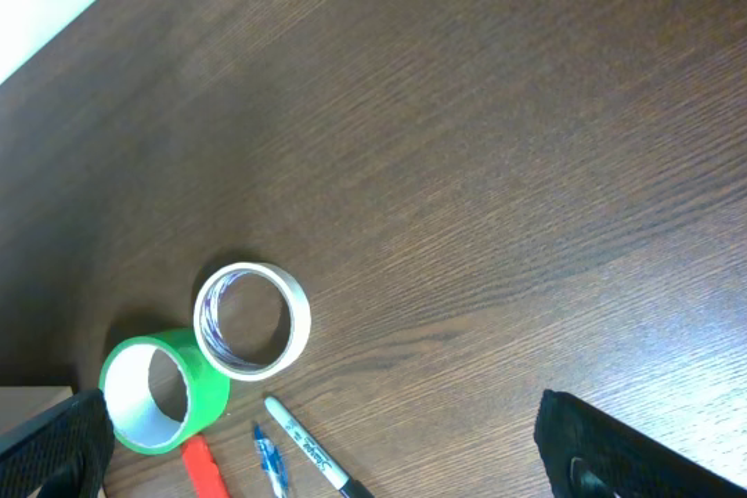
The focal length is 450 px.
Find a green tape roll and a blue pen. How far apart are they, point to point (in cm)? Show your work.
Green tape roll: pixel (152, 435), depth ~ 35.6 cm
Blue pen: pixel (271, 461), depth ~ 35.2 cm
Difference across the image ~ 9.7 cm
Depth difference = 35.6 - 35.2 = 0.4 cm
Distance = sqrt(difference across the image**2 + depth difference**2) = sqrt(9.7**2 + 0.4**2) = 9.7 cm
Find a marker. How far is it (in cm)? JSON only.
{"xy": [336, 472], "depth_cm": 33.3}
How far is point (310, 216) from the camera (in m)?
0.355
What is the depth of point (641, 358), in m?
0.285
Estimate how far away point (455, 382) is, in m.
0.319
